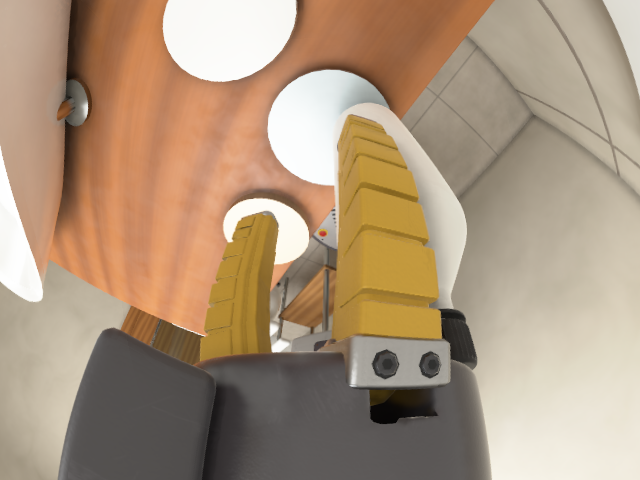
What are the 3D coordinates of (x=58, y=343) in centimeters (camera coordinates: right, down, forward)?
(-244.5, 96.8, 135.5)

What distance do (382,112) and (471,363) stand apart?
0.524 ft

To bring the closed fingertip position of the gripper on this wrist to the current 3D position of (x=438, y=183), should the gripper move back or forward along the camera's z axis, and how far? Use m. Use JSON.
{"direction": "back", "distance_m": 0.047}

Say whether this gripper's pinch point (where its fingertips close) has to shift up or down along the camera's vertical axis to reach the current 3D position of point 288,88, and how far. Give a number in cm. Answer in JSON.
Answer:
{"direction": "up", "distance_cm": 12.3}

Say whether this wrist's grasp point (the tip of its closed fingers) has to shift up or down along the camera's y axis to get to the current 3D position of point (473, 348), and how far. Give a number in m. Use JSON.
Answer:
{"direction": "down", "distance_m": 0.049}

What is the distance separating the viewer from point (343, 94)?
20.9 centimetres

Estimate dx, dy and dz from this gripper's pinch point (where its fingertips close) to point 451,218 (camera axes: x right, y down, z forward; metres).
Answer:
(0.043, 0.008, -0.053)

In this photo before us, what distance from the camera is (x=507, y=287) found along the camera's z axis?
82.1 centimetres

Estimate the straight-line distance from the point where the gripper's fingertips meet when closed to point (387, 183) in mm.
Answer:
79

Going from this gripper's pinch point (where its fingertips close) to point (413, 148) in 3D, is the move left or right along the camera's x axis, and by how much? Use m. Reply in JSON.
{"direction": "right", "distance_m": 0.040}

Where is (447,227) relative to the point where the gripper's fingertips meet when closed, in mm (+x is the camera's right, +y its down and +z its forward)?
(40, 12, -55)

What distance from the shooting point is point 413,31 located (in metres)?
0.17

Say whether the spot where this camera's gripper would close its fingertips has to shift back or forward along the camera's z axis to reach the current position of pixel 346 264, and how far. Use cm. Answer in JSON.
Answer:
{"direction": "back", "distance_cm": 8.4}

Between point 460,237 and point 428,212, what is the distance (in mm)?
19

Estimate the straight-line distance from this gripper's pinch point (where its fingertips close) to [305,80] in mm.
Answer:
143

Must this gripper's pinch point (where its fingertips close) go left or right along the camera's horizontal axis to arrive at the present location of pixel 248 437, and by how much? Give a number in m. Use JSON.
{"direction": "left", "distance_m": 0.017}

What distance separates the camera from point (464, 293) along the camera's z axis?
3.331ft

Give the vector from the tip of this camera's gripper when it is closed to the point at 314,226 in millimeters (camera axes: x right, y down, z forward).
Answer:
(-13, -2, 198)

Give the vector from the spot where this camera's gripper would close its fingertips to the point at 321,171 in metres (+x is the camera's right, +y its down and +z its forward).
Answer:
(-0.005, -0.057, 0.126)

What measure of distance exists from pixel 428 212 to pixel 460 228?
0.02 meters
